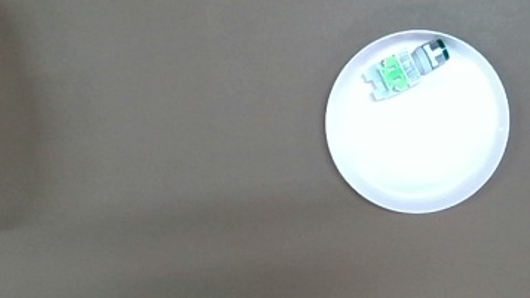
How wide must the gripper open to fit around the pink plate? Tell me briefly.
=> 0.185 m or so.
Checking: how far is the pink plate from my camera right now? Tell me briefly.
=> 0.597 m.
